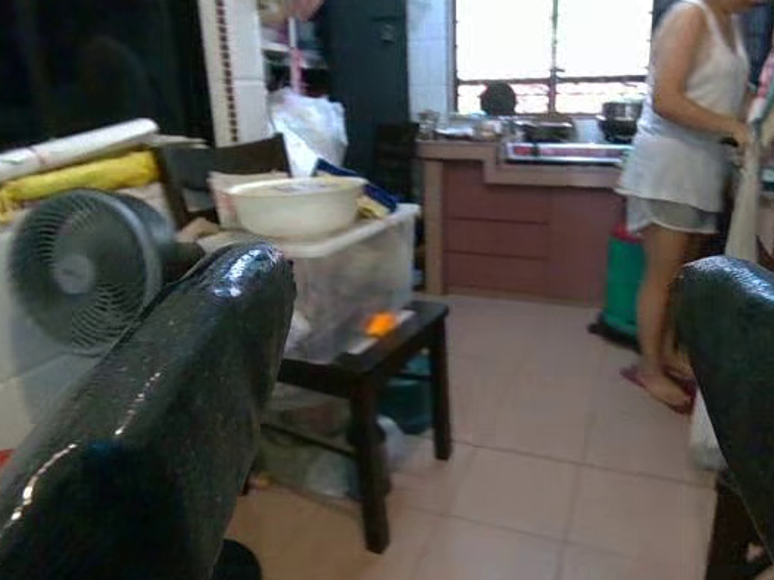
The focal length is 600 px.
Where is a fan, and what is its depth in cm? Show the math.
Position in the image: (93, 252)
Endpoints: (31, 317), (147, 203)
Apparent span = √((147 − 31)² + (317 − 203)²) = 163 px
True span ≈ 24.7 cm
Depth = focal length × true span / apparent span = 600 × 24.7 / 163 = 90.9 cm
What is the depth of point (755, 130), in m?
1.203
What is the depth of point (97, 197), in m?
0.861
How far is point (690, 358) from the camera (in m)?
0.099
